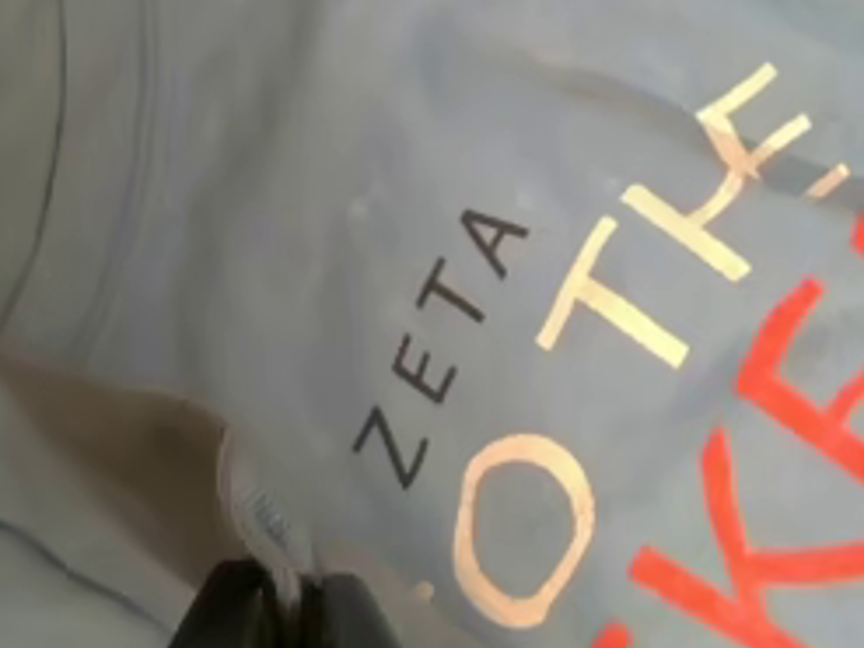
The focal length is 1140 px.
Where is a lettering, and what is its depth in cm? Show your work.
Pixel: (519, 614)
Endpoints: (524, 436), (524, 628)
Apparent span = 628 - 436 = 192 px
Physical span ≈ 4.0 cm
Depth = focal length × physical span / apparent span = 1140 × 4.0 / 192 = 23.8 cm
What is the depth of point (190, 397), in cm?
21.8
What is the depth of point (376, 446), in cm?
22.4
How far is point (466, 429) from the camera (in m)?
0.23
